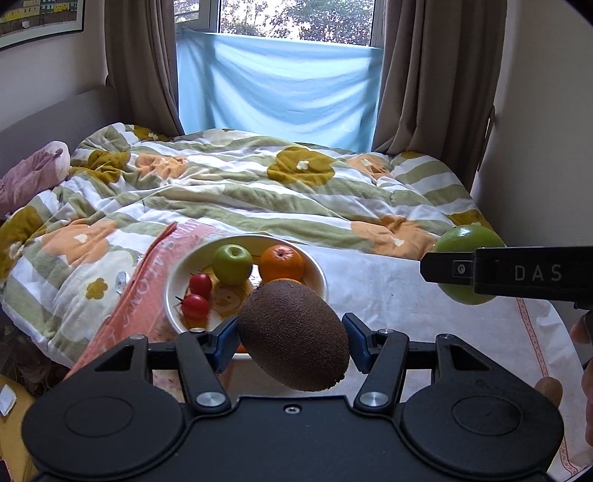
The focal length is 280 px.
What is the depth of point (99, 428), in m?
0.041
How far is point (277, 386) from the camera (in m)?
0.269
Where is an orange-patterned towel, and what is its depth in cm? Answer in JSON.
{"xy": [141, 282], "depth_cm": 34.6}
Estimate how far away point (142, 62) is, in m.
1.057
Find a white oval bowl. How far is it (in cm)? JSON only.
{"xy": [174, 282], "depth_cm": 32.8}
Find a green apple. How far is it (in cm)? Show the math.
Position in the image: (232, 263)
Endpoints: (229, 285), (234, 244)
Apparent span = √((234 − 229)² + (285 − 244)²) = 41 px
Real span ≈ 5.3 cm
Distance = focal length × real span / apparent span = 280 × 5.3 / 41 = 36.2 cm
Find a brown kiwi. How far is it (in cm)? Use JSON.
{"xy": [293, 336], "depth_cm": 11.5}
